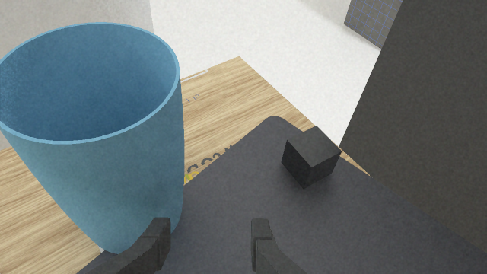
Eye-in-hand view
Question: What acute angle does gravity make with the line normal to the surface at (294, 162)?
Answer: 90°

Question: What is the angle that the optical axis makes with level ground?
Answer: 50°

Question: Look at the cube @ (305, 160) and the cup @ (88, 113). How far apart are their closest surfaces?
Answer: 3 inches

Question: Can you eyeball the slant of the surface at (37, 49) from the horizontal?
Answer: 90°

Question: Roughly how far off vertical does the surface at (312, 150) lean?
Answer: 90°

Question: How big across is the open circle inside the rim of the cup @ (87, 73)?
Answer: 3 inches

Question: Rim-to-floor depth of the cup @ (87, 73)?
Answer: 4 inches

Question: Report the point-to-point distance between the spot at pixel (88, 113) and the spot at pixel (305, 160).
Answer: 5 inches

